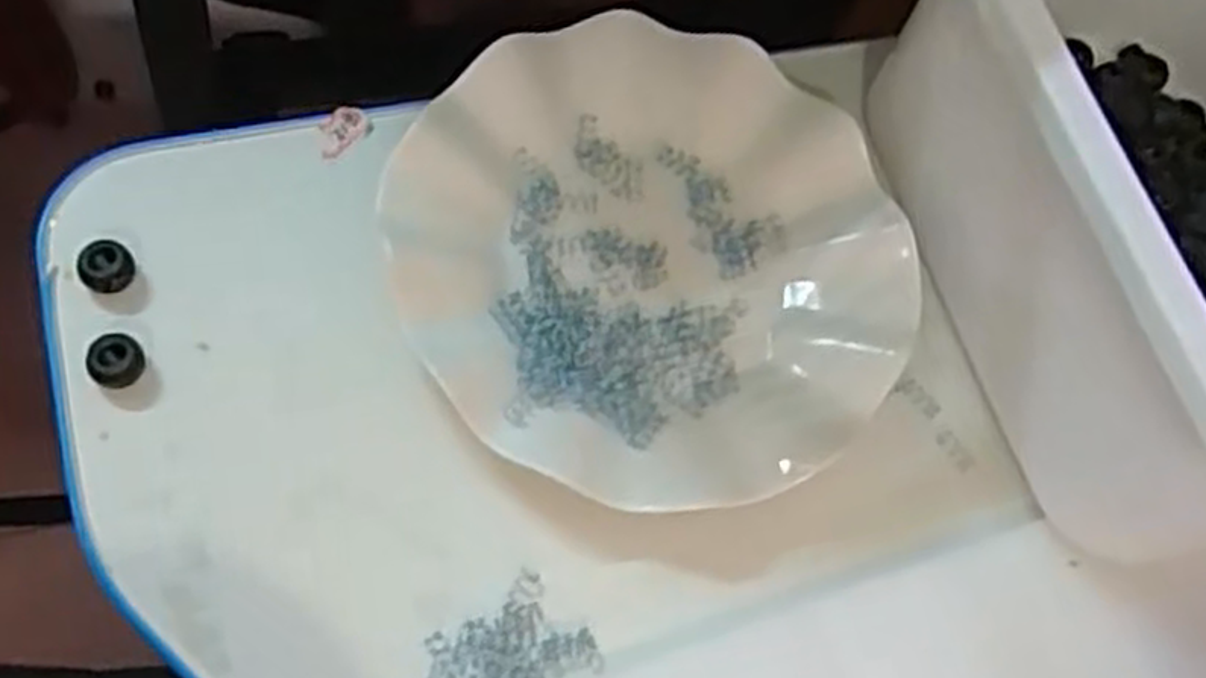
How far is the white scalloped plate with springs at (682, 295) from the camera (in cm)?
39.5
